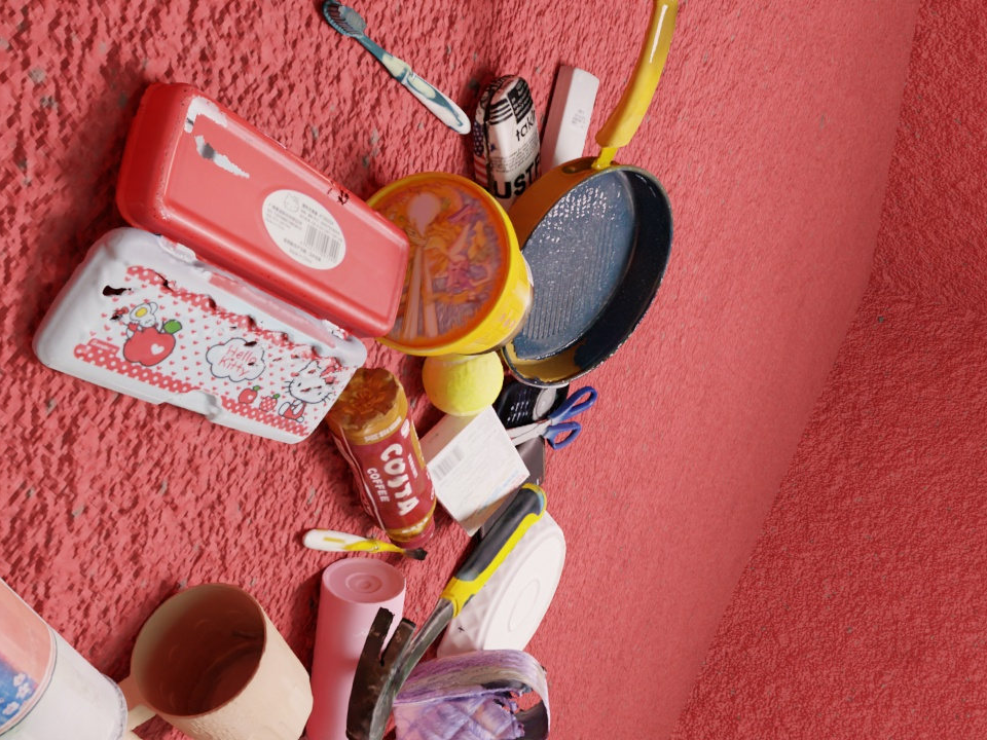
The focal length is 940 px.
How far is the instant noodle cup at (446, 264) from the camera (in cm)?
65.0
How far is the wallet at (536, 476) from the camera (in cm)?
98.0
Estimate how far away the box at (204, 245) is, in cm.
51.4
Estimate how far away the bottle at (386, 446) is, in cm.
70.7
